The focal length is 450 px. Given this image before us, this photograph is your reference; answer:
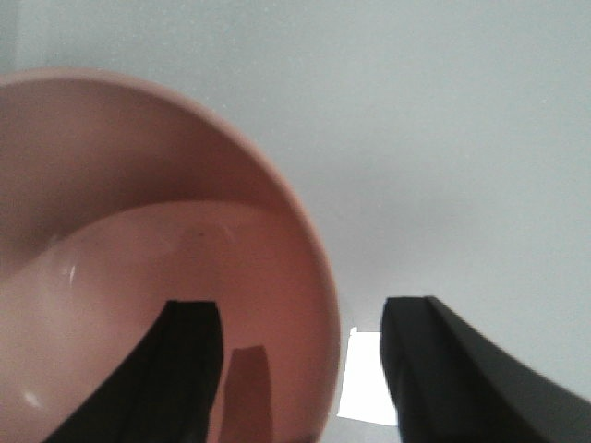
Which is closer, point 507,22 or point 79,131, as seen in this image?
point 79,131

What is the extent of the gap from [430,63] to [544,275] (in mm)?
92

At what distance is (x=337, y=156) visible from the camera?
6.92 inches

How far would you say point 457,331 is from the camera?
0.093 meters

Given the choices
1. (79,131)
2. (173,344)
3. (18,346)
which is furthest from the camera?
(18,346)

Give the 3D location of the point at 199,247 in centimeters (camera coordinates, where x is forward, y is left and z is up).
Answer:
(16.7, 3.4, -1.4)

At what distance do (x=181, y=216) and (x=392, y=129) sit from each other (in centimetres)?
8.6

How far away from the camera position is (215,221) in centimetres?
16.5

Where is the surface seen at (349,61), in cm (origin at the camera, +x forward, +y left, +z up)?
(17.4, -2.2, 5.7)

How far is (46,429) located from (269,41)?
0.506 ft

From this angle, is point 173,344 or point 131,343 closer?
point 173,344

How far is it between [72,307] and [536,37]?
0.196 meters

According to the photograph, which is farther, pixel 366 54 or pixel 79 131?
pixel 366 54

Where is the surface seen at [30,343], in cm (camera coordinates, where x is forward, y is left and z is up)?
(15.0, 8.6, -4.3)

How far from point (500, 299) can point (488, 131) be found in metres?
0.065

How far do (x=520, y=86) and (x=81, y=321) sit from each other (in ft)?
0.599

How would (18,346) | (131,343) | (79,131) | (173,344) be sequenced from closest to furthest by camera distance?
1. (173,344)
2. (79,131)
3. (18,346)
4. (131,343)

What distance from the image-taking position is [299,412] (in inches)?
6.24

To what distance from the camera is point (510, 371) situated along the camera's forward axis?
0.263ft

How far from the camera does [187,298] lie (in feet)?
0.552

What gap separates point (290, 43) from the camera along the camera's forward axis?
0.570ft

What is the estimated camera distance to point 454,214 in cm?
17.6

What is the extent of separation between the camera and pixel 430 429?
7.8 cm
